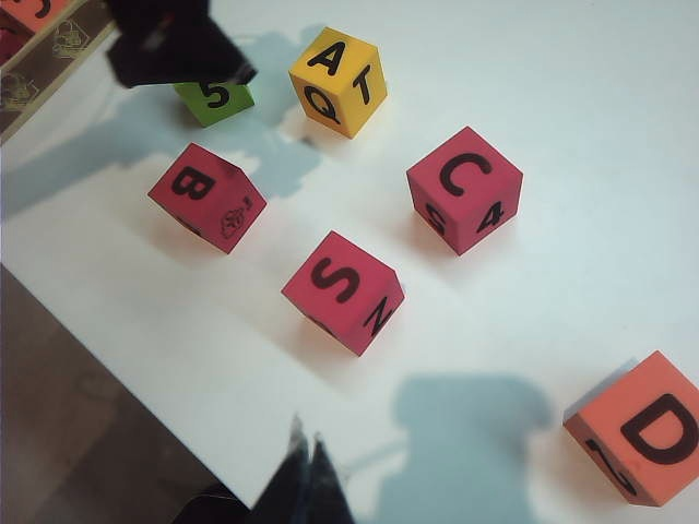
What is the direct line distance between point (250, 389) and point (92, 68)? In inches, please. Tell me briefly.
It's about 15.1in.
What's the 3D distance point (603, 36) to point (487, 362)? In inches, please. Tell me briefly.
They're about 10.7in apart.
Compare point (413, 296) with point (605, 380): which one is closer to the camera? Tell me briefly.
Point (605, 380) is nearer.
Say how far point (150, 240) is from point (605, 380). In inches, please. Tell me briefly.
The distance is about 13.5in.
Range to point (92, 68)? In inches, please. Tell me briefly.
19.9in.
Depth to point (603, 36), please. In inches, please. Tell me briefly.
Roughly 15.2in from the viewpoint.
